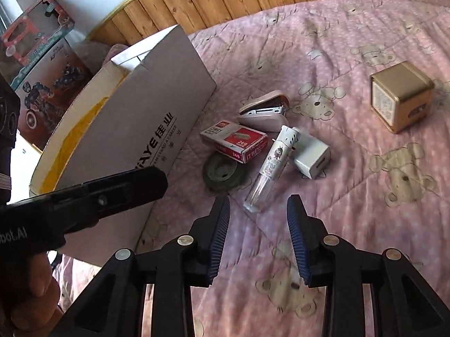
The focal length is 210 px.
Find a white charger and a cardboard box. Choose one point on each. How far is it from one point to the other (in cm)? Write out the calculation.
White charger: pixel (311, 156), depth: about 17.4 cm
Cardboard box: pixel (154, 119), depth: about 22.7 cm
Difference across the image: about 17.1 cm
Depth difference = 22.7 - 17.4 = 5.3 cm
Straight-line distance = sqrt(difference across the image^2 + depth difference^2) = sqrt(17.1^2 + 5.3^2) = 17.9 cm
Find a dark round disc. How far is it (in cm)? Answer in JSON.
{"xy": [223, 172], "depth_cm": 21.3}
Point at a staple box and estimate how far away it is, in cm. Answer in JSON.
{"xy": [235, 141], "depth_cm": 20.7}
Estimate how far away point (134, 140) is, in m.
0.203
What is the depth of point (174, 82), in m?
0.252
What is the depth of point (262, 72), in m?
0.303
